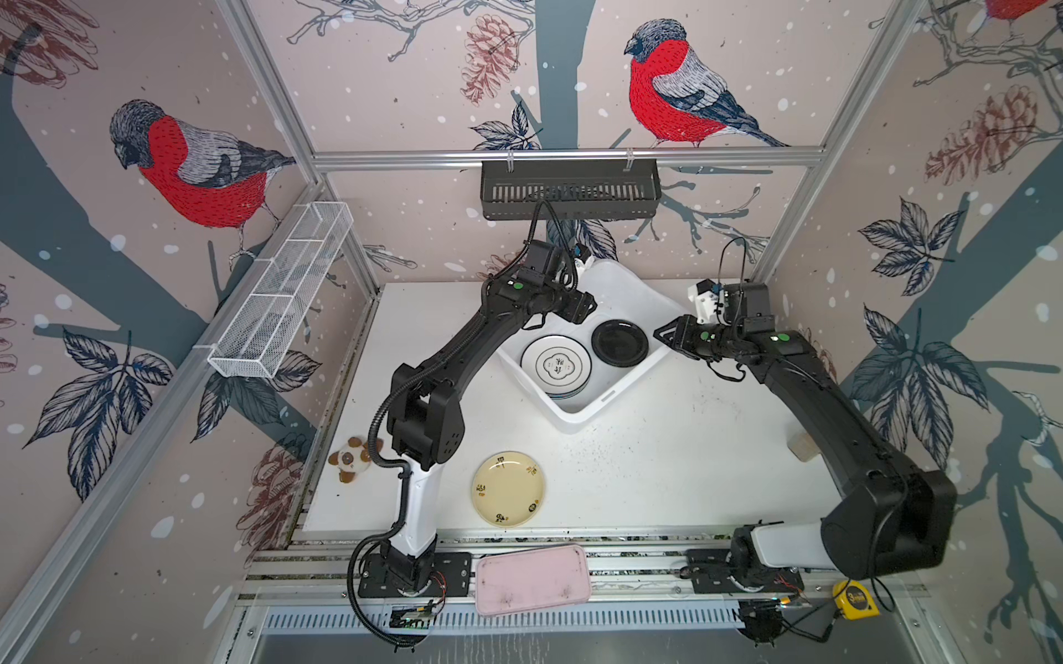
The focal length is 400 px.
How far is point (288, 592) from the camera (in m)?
0.742
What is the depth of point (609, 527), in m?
0.815
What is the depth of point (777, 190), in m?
1.034
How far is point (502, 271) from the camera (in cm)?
70.7
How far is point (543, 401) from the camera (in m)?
0.828
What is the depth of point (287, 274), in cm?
82.5
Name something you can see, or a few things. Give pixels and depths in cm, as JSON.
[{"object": "white plate black rim", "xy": [559, 364], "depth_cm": 102.7}, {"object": "yellow plate", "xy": [507, 490], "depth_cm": 85.2}, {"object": "aluminium frame post", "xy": [322, 189], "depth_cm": 98.1}, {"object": "pink pad", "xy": [517, 579], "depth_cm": 71.6}, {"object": "black hanging wire basket", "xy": [509, 190], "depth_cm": 95.6}, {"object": "white mesh wire shelf", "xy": [275, 309], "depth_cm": 76.8}]
